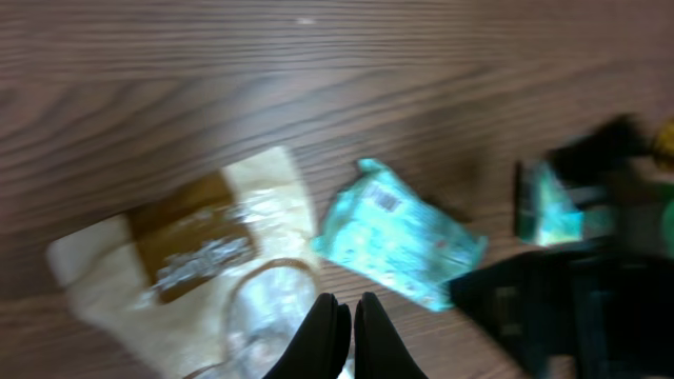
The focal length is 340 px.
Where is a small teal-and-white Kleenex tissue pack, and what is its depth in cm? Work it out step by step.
Position in the image: (392, 238)
Opposite edges: (375, 280), (424, 203)
Apparent size = √((424 - 375)² + (280 - 203)²) = 91 px
True size ≈ 6.8 cm
Depth = focal length · true size / apparent size = 340 · 6.8 / 91 = 25.4 cm
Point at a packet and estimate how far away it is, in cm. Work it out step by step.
Position in the image: (187, 274)
Opposite edges: (108, 331), (309, 243)
Apparent size = √((309 - 108)² + (331 - 243)²) = 219 px
True size ≈ 14.2 cm
Depth = focal length · true size / apparent size = 340 · 14.2 / 219 = 22.0 cm
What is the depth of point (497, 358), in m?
0.33
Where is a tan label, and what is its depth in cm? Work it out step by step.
Position in the image: (193, 237)
Opposite edges: (141, 260), (240, 214)
Apparent size = √((240 - 141)² + (260 - 214)²) = 109 px
True size ≈ 6.4 cm
Depth = focal length · true size / apparent size = 340 · 6.4 / 109 = 20.0 cm
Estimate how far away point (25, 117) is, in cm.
19.2
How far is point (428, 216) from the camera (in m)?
0.25
